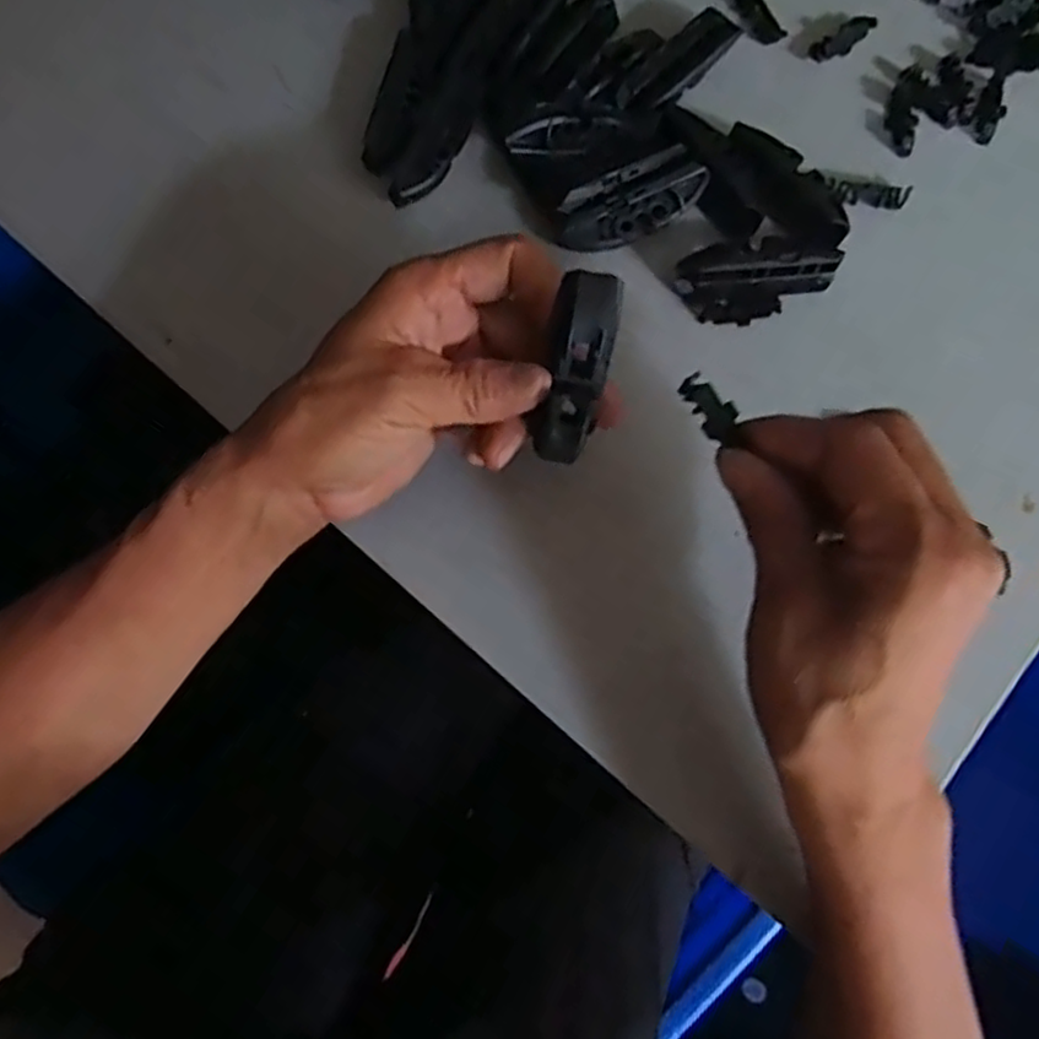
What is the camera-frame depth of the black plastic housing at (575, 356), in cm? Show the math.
Opposite edges: (594, 270), (552, 464)
Actual size across the view ≈ 6.7 cm
Apparent size = √((594 - 552)² + (464 - 270)²) = 198 px
Focal length ≈ 810 px
Depth = focal length × actual size / apparent size = 810 × 6.7 / 198 = 27.4 cm
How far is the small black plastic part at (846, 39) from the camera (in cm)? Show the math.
Opposite edges: (811, 60), (874, 17)
Actual size across the view ≈ 3.7 cm
Apparent size = √((874 - 811)² + (60 - 17)²) = 76 px
Depth = focal length × actual size / apparent size = 810 × 3.7 / 76 = 39.4 cm
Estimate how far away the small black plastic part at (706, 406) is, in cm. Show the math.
Opposite edges: (690, 376), (736, 446)
Actual size across the view ≈ 2.7 cm
Apparent size = √((736 - 690)² + (446 - 376)²) = 84 px
Depth = focal length × actual size / apparent size = 810 × 2.7 / 84 = 26.0 cm
